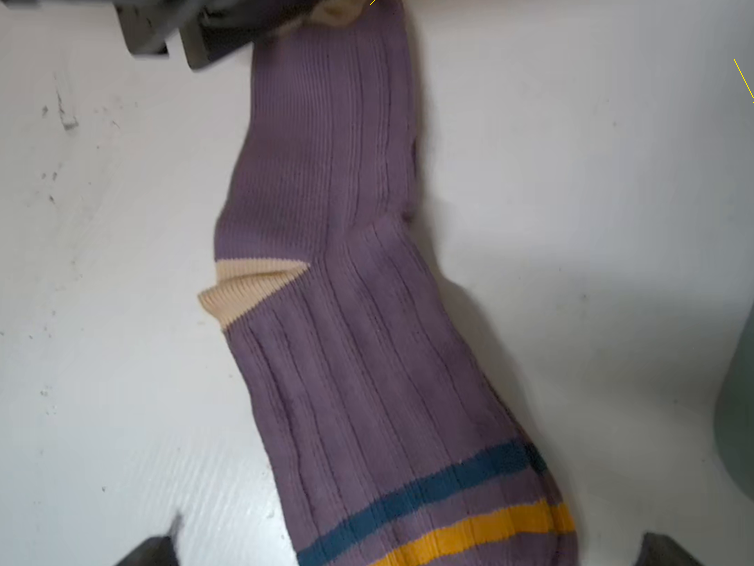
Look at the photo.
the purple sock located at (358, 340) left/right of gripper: Left.
